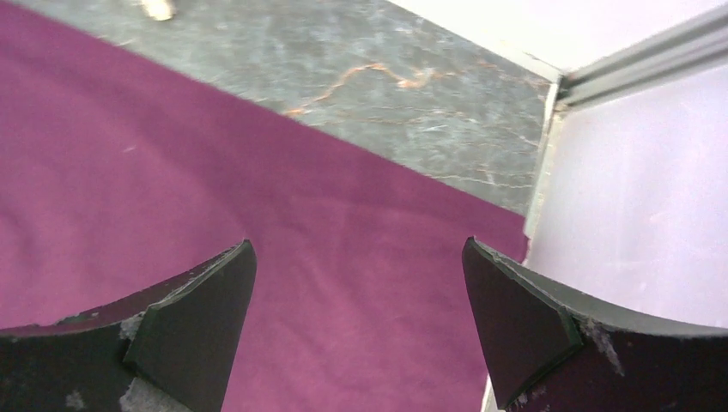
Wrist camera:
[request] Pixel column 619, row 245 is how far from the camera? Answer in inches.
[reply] 11.8
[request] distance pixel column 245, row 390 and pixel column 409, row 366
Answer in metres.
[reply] 0.132
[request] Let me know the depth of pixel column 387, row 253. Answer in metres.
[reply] 0.305
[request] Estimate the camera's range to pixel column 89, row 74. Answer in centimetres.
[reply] 24.9
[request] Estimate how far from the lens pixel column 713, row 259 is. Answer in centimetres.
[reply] 23.8
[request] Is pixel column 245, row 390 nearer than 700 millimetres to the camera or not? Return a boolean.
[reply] True
